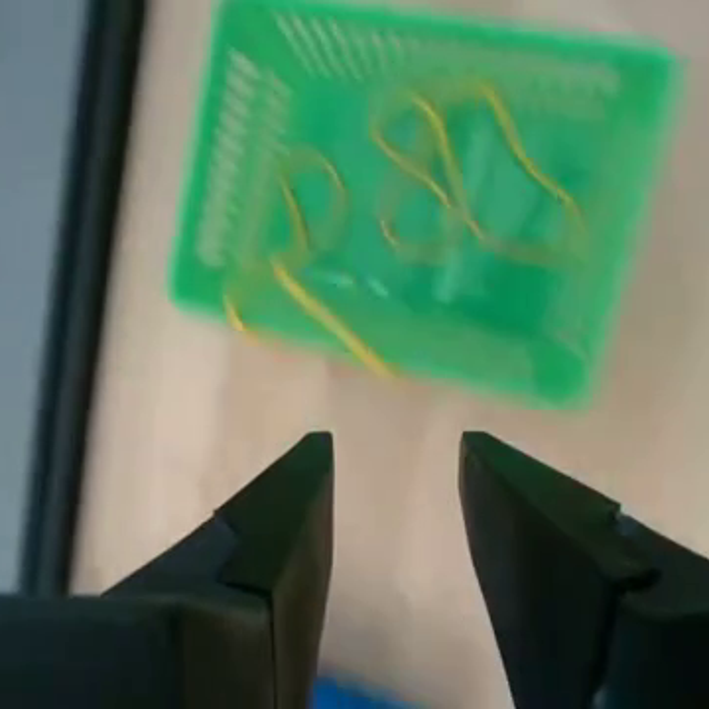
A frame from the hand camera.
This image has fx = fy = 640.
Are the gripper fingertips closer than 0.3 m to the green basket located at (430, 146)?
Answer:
Yes.
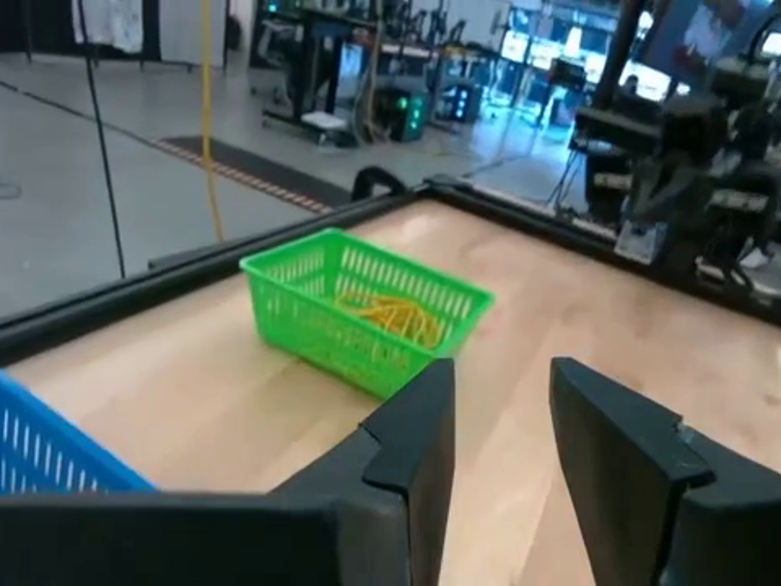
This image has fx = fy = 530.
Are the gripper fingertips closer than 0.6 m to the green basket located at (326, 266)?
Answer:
Yes.
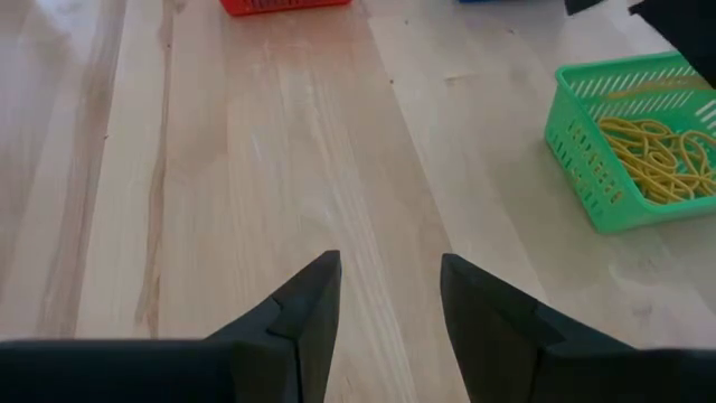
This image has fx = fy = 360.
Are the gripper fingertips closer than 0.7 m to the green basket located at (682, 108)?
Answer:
Yes.
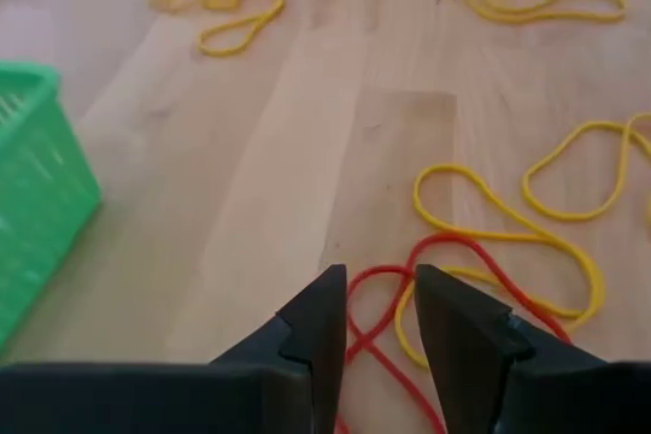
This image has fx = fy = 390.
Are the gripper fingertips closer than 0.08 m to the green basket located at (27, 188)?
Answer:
No.
